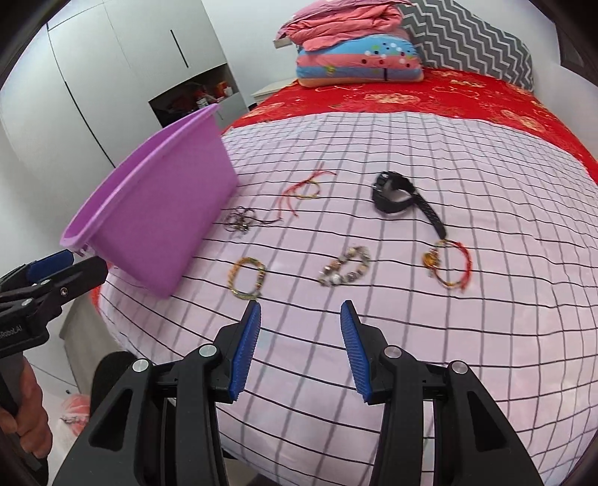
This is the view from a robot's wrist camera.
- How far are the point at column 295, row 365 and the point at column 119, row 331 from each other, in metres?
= 0.371
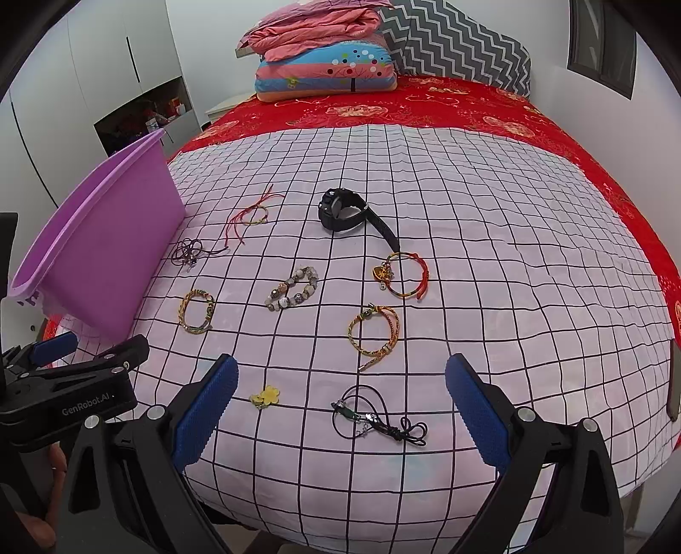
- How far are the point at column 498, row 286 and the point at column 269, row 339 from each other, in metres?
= 0.285
